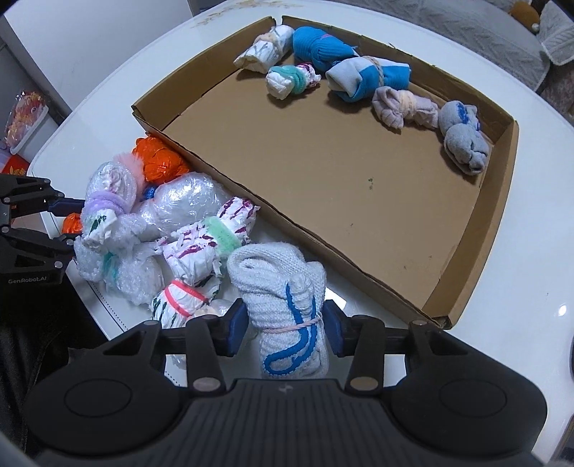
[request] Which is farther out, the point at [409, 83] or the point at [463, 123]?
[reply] The point at [409, 83] is the farther one.
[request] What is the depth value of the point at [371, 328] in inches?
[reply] Roughly 3.6 in.
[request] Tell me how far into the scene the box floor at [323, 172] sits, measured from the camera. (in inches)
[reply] It's 7.7 in away.
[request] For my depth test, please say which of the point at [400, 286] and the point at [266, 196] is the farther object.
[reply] The point at [266, 196] is the farther one.
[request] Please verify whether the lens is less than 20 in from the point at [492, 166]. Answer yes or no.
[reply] Yes.
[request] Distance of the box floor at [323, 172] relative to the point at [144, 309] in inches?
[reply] Straight line: 6.9 in.
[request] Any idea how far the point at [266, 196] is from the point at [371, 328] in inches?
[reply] Estimated: 5.2 in.
